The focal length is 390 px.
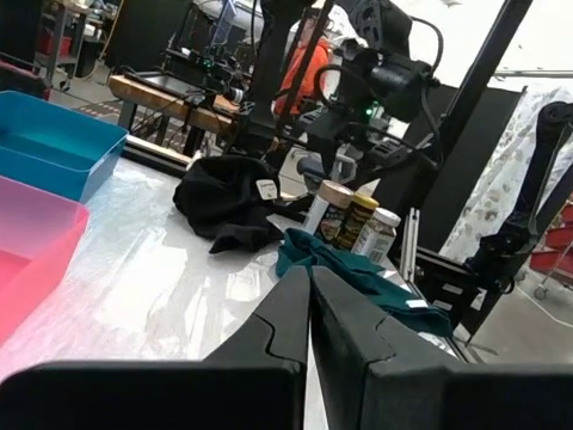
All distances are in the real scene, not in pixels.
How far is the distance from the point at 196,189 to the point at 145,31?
13.776 feet

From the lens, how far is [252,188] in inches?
25.38

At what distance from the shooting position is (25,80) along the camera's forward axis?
308.4cm

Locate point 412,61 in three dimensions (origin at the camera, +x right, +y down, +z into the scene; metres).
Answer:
(0.161, -0.196, 0.499)

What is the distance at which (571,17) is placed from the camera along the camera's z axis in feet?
10.65

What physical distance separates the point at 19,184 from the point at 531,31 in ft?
14.51

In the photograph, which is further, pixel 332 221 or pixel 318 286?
pixel 332 221

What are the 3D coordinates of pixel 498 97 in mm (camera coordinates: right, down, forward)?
(1810, -1006, 3342)

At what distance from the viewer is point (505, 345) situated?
2.53m

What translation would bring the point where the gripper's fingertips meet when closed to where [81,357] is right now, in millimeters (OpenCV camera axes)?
(-160, 86, 172)

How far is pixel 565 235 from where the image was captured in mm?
3940

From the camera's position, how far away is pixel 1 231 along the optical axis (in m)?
0.34

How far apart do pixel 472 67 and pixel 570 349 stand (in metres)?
3.02

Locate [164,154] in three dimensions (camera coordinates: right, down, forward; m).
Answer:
(-0.254, -0.125, 0.796)

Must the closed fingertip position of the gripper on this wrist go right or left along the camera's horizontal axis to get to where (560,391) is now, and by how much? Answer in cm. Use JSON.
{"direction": "right", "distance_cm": 1.8}

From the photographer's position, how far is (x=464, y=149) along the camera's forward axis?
342.5 centimetres

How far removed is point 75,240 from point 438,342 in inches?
18.35

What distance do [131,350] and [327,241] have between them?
448mm

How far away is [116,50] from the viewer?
14.165 ft

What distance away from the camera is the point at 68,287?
34.4 centimetres

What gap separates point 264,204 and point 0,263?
0.39 m

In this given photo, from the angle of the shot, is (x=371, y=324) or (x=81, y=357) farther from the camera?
(x=81, y=357)

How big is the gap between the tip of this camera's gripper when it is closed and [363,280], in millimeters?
457

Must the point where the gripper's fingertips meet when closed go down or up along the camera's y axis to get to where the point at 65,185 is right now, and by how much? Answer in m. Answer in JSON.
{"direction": "up", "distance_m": 0.054}

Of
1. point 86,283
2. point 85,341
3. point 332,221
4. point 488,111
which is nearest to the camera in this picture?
point 85,341

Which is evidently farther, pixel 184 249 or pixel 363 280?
pixel 363 280

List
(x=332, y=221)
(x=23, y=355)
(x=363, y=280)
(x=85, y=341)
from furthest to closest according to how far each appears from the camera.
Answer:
1. (x=332, y=221)
2. (x=363, y=280)
3. (x=85, y=341)
4. (x=23, y=355)
